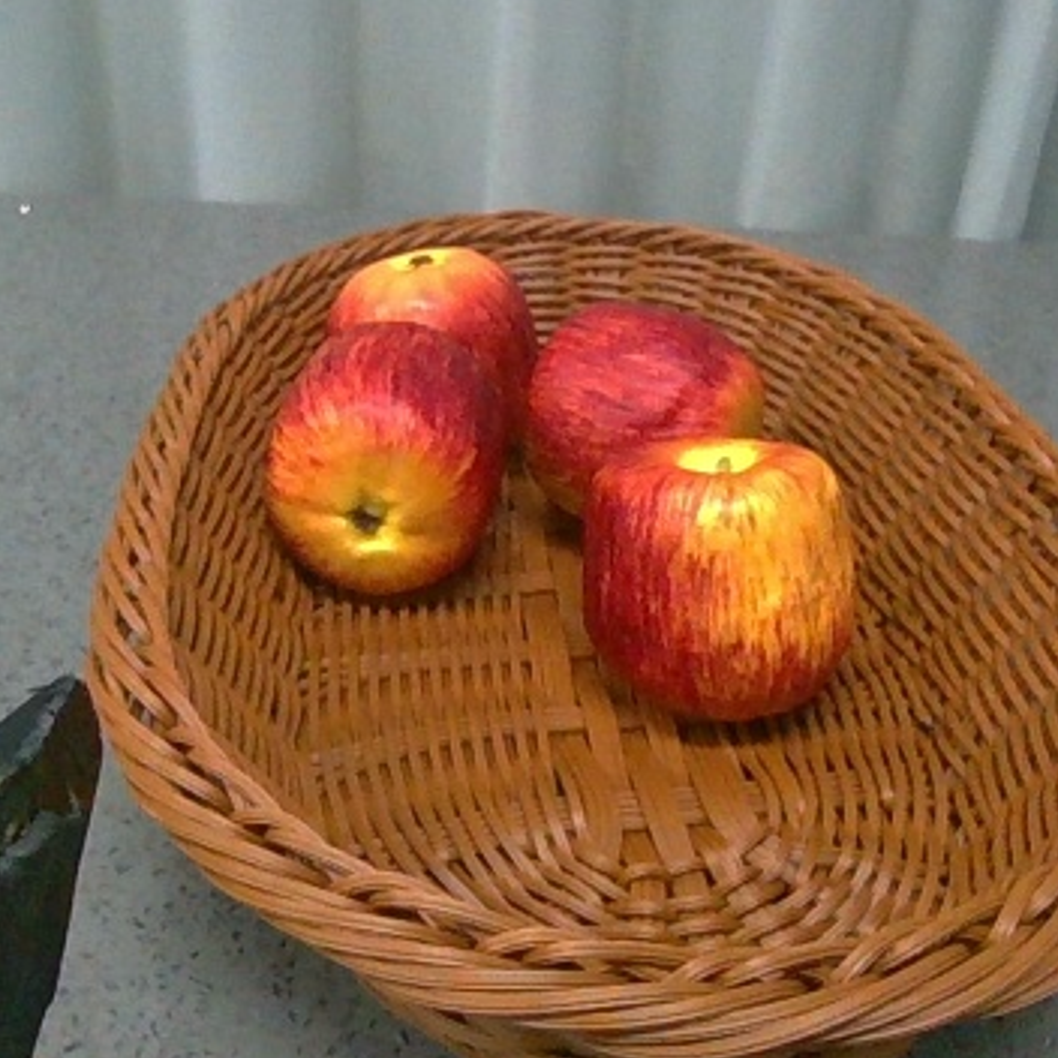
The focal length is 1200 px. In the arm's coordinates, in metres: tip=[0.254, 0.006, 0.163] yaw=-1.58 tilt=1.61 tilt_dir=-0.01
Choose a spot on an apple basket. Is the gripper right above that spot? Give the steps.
Apple basket: pixel (650, 915)
Spot straight below the gripper: below the picture
Gap right in the picture ~ 0.032 m
Gap up in the picture ~ 0.094 m
Picture right, in the arm's axes = (cos(yaw), sin(yaw)) = (cos(-1.58), sin(-1.58)) = (-0.009, -1.000)
Picture up, in the arm's axes = (-sin(yaw), cos(yaw)) = (1.000, -0.009)
Move = gap right * picture right + gap up * picture up = 0.032 * (-0.009, -1.000) + 0.094 * (1.000, -0.009) = (0.094, -0.033) m
Goal = tip + move = (0.254, 0.006) + (0.094, -0.033) = (0.348, -0.027) m
Distance to move = sqrt(0.094**2 + (-0.033)**2) = 0.100 m
Lined up (within 0.02 m)? 0.100 >= 0.02, so no
